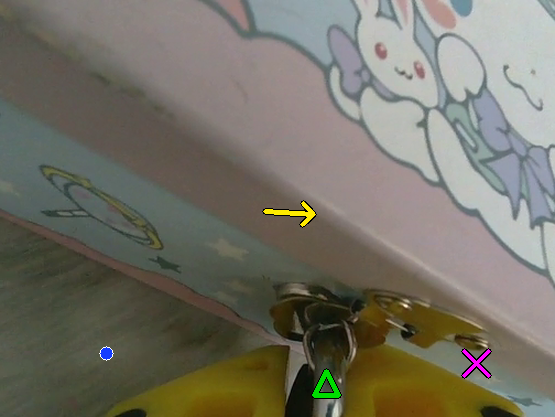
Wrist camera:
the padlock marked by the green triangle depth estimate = 7 cm
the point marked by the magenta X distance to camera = 8 cm
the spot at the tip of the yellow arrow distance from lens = 4 cm
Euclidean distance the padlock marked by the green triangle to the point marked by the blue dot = 5 cm
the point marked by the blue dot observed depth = 9 cm
